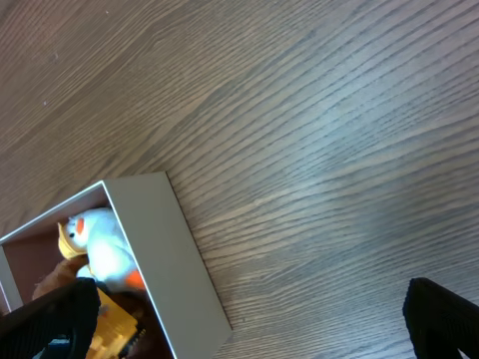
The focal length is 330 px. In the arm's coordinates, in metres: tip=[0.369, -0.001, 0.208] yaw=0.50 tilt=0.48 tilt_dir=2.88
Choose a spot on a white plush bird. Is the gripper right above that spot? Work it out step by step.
White plush bird: pixel (93, 232)
Spot straight below the gripper: (331, 193)
Offset right in the image ~ -0.232 m
Offset up in the image ~ -0.047 m
Image right, in the arm's axes = (cos(yaw), sin(yaw)) = (cos(0.50), sin(0.50)) = (0.878, 0.479)
Image up, in the arm's axes = (-sin(yaw), cos(yaw)) = (-0.479, 0.878)
Move = offset right * image right + offset up * image up = -0.232 * (0.878, 0.479) + (-0.047) * (-0.479, 0.878) = (-0.181, -0.152) m
Goal = tip + move = (0.369, -0.001) + (-0.181, -0.152) = (0.188, -0.153) m
Length of the move = sqrt((-0.181)**2 + (-0.152)**2) = 0.236 m
Lined up (within 0.02 m)? 0.236 >= 0.02, so no
